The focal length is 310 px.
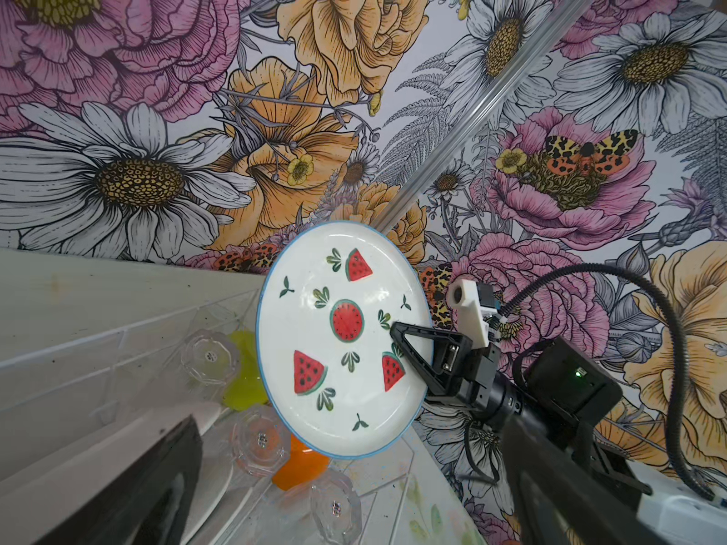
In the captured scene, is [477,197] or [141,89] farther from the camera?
[477,197]

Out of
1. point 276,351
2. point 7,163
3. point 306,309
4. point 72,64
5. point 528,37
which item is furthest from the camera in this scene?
point 528,37

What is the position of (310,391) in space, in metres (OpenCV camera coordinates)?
(-0.046, 0.095, 0.264)

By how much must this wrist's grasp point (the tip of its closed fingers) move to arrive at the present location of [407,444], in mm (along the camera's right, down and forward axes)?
(94, 290, 565)

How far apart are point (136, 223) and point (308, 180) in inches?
11.77

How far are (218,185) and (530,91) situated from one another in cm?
71.6

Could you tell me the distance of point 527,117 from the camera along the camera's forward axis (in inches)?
28.19

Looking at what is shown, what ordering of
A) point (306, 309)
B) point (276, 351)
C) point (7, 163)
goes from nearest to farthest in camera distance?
point (276, 351) → point (306, 309) → point (7, 163)

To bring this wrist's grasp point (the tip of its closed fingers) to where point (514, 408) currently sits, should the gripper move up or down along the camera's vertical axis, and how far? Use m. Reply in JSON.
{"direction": "down", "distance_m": 0.085}

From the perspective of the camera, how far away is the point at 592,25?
0.663m

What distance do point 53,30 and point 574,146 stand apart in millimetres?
847

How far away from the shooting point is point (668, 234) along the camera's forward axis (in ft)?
1.924

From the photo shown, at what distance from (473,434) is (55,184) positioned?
858 mm

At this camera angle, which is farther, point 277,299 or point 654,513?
point 654,513

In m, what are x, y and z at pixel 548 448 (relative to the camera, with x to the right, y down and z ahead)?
(0.049, 0.044, 0.085)

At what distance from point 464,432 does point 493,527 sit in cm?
18.1

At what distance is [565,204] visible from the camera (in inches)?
26.35

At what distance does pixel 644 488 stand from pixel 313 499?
0.314 metres

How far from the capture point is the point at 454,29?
559 mm

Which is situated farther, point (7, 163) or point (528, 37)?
point (528, 37)

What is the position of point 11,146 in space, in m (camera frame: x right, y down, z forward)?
(-0.382, -0.128, 0.312)

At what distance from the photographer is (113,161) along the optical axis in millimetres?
380

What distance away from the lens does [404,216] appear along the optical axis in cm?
85.8

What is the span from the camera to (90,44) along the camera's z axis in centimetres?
29.6

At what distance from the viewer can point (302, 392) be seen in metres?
0.258

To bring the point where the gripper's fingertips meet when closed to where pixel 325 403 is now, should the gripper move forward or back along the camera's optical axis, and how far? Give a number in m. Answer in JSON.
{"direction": "forward", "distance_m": 0.176}

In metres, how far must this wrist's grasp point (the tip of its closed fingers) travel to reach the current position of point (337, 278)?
0.217
